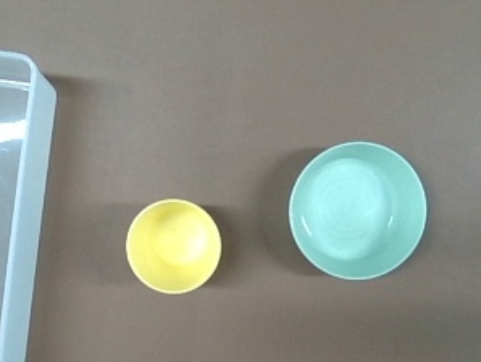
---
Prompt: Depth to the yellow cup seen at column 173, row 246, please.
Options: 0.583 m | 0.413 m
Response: 0.583 m

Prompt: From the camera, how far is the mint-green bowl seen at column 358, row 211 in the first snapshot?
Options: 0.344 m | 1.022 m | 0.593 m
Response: 0.593 m

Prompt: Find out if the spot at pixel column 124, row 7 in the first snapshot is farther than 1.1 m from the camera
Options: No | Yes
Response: No

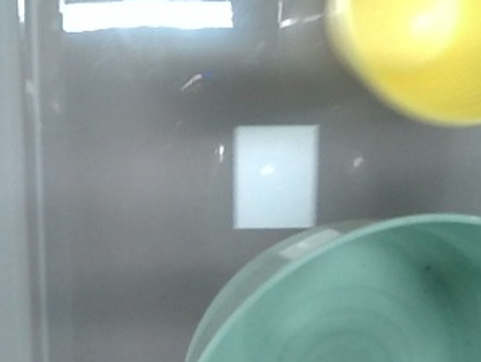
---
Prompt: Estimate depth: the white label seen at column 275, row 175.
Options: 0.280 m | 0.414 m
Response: 0.280 m

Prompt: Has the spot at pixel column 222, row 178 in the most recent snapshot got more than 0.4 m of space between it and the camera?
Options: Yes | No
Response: No

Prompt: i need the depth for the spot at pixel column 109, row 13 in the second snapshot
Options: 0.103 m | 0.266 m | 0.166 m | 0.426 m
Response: 0.266 m

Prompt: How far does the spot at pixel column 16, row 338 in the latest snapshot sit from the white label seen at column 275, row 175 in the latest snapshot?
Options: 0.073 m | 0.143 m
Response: 0.143 m

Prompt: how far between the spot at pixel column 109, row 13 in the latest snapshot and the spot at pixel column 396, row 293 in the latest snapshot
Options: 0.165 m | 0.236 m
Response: 0.165 m

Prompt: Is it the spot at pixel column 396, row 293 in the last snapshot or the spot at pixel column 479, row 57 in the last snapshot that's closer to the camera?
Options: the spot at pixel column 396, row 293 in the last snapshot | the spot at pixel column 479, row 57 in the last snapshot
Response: the spot at pixel column 396, row 293 in the last snapshot

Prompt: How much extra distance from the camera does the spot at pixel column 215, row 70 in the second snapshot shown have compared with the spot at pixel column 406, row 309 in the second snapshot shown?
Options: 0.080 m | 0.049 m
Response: 0.080 m

